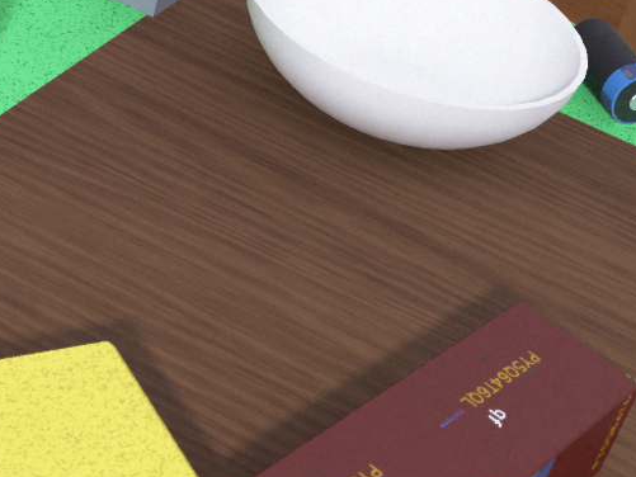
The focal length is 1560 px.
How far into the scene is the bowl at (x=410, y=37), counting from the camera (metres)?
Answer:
0.69 m.
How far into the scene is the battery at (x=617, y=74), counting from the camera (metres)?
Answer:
0.69 m.
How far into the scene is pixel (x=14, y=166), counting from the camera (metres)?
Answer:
0.55 m.
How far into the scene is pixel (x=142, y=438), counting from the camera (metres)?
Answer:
0.41 m.
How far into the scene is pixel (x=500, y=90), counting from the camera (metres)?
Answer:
0.67 m.
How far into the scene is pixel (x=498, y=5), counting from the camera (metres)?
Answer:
0.69 m.
